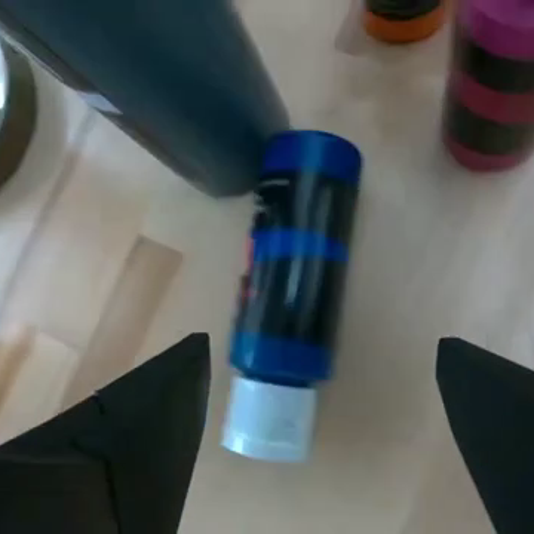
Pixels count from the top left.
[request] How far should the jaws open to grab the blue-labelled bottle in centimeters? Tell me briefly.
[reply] 2.9 centimeters wide.
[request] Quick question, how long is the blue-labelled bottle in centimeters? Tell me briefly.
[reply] around 9.5 centimeters
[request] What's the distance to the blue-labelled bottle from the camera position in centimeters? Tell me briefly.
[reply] 14.1 centimeters or so.
